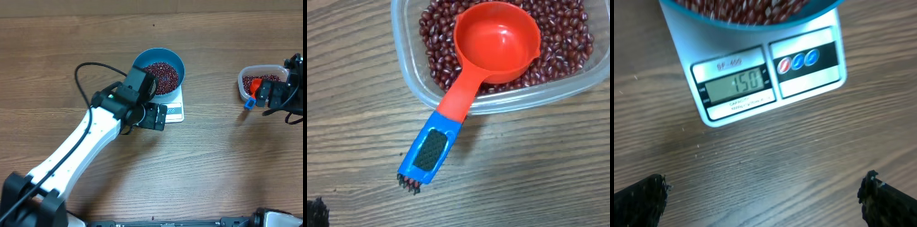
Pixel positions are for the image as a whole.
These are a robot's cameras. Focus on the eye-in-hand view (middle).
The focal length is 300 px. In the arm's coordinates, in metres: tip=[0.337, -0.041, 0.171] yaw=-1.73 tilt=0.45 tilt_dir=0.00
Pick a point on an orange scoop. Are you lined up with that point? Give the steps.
Orange scoop: at (496, 41)
Going straight down, the gripper lands at: (488, 150)
Error right in the image ≈ 0.007 m
Error up in the image ≈ 0.093 m
Image right, in the arm's axes = (cos(yaw), sin(yaw)) = (cos(-1.73), sin(-1.73)) = (-0.159, -0.987)
Image up, in the arm's axes = (-sin(yaw), cos(yaw)) = (0.987, -0.159)
Move = error right * image right + error up * image up = 0.007 * (-0.159, -0.987) + 0.093 * (0.987, -0.159) = (0.091, -0.022) m
Goal = tip + move = (0.337, -0.041) + (0.091, -0.022) = (0.428, -0.063) m
Distance to move = sqrt(0.091^2 + (-0.022)^2) = 0.094 m
Lined up (within 0.02 m)? 0.094 >= 0.02, so no
